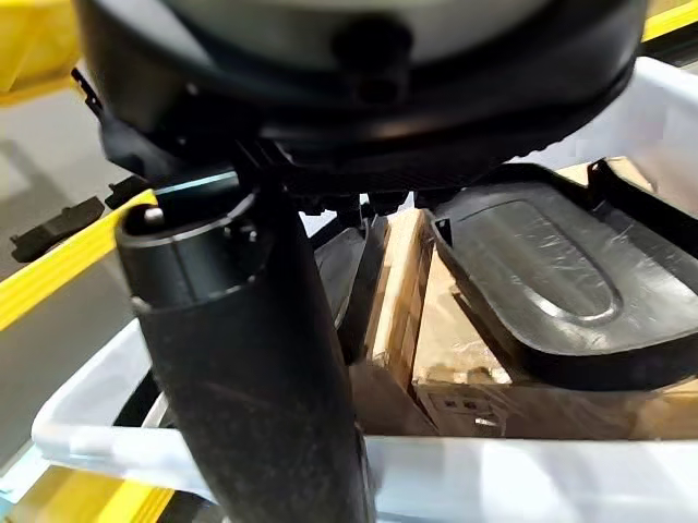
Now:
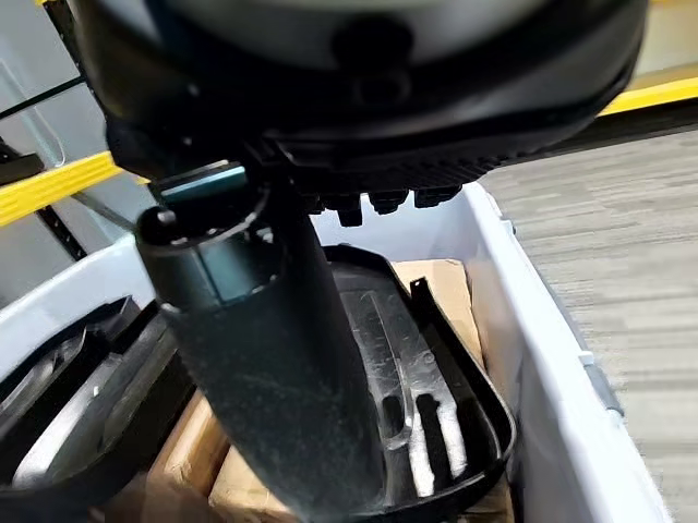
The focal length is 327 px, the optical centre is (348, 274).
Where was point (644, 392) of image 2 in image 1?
out of view
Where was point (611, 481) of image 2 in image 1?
out of view
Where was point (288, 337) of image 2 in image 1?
on the gripper
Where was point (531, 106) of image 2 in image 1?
on the gripper
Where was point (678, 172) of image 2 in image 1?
out of view
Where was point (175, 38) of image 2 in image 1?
on the gripper
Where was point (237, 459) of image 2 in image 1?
[432, 344]
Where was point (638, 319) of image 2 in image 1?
out of view
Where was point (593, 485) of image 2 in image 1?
out of view
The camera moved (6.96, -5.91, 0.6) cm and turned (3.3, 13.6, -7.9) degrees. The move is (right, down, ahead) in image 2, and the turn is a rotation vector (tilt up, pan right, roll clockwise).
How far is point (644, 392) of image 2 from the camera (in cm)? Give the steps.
Match in image 1: out of view, so can't triangulate
Depth ≈ 53.3 cm
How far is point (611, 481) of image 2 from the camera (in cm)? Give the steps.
Match in image 1: out of view, so can't triangulate
Depth ≈ 8.8 cm
